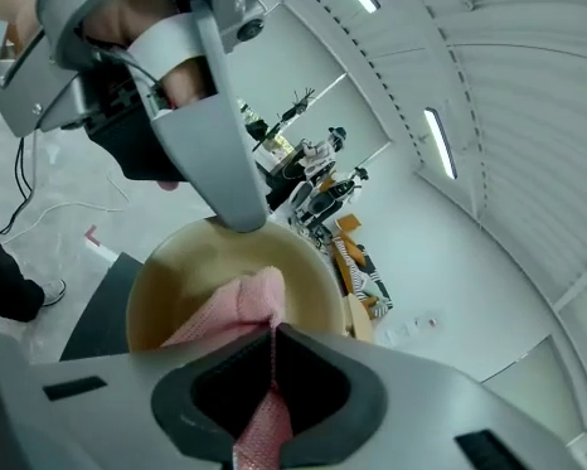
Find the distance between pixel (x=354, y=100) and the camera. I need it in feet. 10.0 feet.
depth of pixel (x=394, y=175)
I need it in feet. 13.0 feet.
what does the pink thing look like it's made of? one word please fabric
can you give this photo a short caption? gripper holding a pink cloth by a bowl
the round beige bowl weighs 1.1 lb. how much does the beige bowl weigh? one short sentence the beige bowl weighs 1.1 lb.
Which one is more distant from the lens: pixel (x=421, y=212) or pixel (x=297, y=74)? Pixel (x=421, y=212).
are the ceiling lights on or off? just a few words switched on
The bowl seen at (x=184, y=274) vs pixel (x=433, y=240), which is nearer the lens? The bowl seen at (x=184, y=274).
